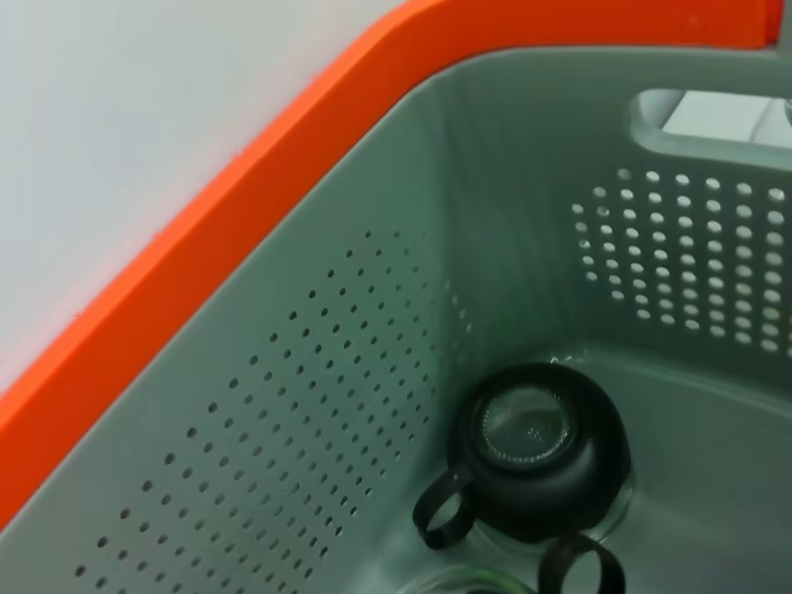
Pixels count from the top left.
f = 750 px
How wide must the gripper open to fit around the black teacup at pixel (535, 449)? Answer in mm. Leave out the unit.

72

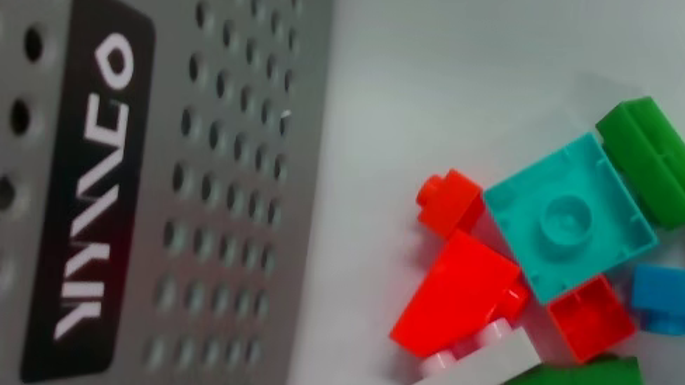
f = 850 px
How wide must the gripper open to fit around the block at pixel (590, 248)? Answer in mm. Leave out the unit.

31

